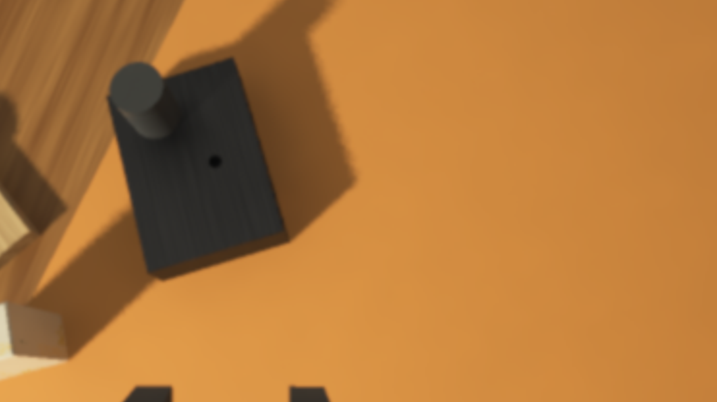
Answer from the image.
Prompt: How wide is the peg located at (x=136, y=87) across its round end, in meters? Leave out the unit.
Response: 0.022

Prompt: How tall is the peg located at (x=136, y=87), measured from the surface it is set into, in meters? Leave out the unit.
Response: 0.029

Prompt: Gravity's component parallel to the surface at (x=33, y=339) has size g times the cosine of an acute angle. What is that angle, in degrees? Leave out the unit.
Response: 0

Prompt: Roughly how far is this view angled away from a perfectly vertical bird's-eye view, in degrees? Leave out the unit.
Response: 15

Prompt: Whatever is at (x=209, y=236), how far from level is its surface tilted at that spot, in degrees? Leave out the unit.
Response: 0

